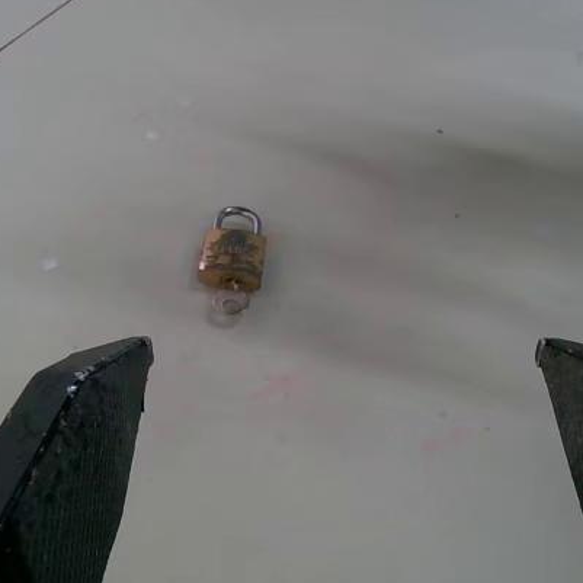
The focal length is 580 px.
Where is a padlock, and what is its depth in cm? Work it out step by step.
Position in the image: (231, 252)
Endpoints: (204, 243), (263, 253)
Span in pixels = √((263 − 204)² + (253 − 243)²) = 60 px
Actual span ≈ 2.1 cm
Depth = focal length × actual span / span in pixels = 580 × 2.1 / 60 = 20.3 cm
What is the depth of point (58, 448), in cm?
6.7
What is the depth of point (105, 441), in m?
0.079
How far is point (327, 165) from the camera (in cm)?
26.2
